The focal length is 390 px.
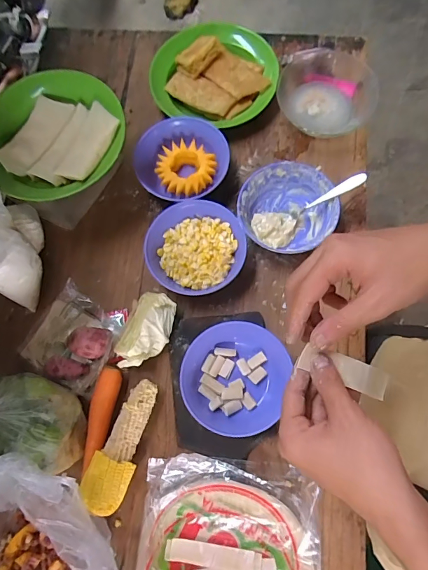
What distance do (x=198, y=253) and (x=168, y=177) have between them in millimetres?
149

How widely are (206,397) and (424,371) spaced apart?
0.275 meters

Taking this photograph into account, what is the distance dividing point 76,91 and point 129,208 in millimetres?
194

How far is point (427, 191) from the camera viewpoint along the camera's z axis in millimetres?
1684

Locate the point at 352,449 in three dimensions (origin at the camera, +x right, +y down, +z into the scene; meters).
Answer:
(0.098, 0.117, 0.271)

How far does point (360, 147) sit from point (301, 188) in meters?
0.131

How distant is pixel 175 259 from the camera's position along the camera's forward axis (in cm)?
62.1

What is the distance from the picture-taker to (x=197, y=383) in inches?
21.56

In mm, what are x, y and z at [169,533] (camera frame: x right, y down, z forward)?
(-59, 333, 498)

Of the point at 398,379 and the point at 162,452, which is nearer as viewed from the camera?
the point at 398,379

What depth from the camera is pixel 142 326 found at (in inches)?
21.10

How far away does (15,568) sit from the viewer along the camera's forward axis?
0.486 meters

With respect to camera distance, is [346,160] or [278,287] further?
[346,160]

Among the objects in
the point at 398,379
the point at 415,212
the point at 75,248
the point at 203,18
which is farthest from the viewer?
the point at 203,18

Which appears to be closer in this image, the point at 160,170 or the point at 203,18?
the point at 160,170

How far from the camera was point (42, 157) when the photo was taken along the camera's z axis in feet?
2.022

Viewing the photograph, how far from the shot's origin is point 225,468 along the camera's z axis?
0.509 meters

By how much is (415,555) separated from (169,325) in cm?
39.7

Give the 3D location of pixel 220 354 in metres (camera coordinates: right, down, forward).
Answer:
(0.009, 0.100, 0.556)

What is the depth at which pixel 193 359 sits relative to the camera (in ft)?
1.798

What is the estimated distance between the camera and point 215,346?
560 mm

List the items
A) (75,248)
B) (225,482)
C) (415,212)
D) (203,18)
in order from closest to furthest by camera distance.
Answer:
(225,482) < (75,248) < (415,212) < (203,18)

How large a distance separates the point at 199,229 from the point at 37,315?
0.294 m
